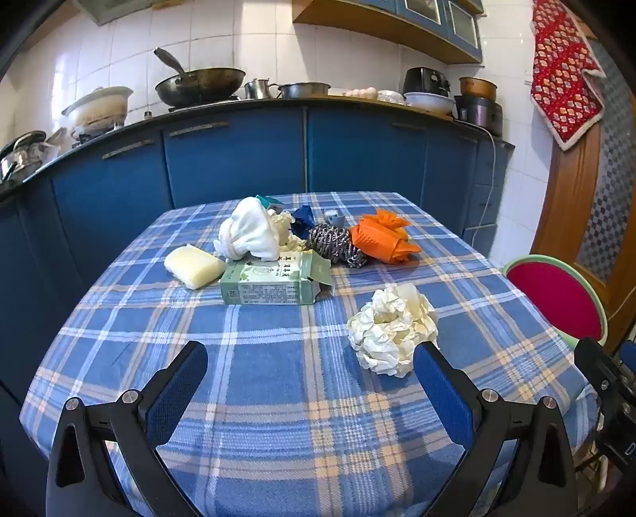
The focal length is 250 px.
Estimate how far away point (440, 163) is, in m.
0.82
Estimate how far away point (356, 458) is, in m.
0.11
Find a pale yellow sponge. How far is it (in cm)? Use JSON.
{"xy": [195, 267], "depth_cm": 24.5}
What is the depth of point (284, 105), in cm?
53.7
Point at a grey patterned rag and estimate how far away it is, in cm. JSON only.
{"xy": [336, 245], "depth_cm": 26.4}
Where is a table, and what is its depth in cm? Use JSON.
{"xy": [278, 398], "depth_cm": 14.4}
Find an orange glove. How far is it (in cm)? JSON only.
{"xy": [382, 239], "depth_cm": 22.8}
